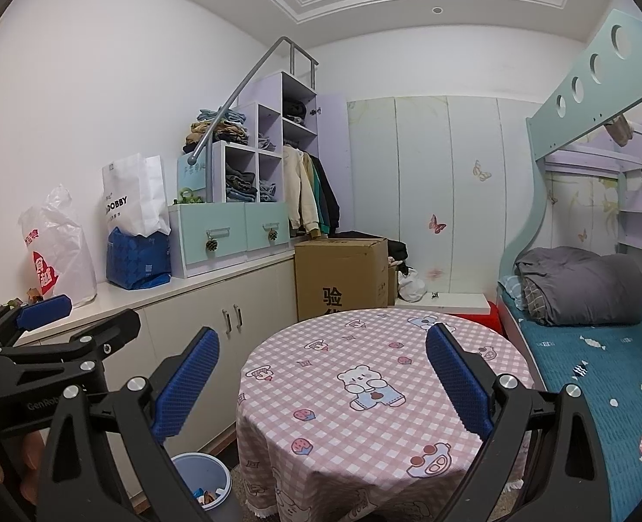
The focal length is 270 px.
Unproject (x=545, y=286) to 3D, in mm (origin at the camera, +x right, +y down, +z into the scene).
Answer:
(1147, 145, 1002)

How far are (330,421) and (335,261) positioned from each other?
1.06m

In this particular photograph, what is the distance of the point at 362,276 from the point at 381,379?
0.91m

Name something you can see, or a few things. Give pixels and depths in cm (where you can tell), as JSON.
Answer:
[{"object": "pink checked cloth", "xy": [382, 375], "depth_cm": 44.5}, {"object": "bunk bed", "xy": [594, 332]}]

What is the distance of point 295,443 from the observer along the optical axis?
291 millimetres

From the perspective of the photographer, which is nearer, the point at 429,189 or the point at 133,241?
the point at 133,241

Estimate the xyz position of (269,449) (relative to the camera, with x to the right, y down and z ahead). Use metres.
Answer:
(-0.071, 0.265, 0.300)

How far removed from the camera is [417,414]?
32.8 cm

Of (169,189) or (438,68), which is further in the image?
(438,68)

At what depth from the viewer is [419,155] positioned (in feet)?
5.66

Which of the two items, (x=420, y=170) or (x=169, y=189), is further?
(x=420, y=170)

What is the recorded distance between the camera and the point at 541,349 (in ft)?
2.59

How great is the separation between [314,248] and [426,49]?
6.008 ft

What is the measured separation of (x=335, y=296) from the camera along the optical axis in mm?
1403

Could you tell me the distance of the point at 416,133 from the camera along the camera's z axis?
5.569ft

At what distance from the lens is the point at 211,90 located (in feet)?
4.44

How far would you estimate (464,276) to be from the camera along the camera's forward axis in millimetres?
1738

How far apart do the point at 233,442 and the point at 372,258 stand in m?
1.14
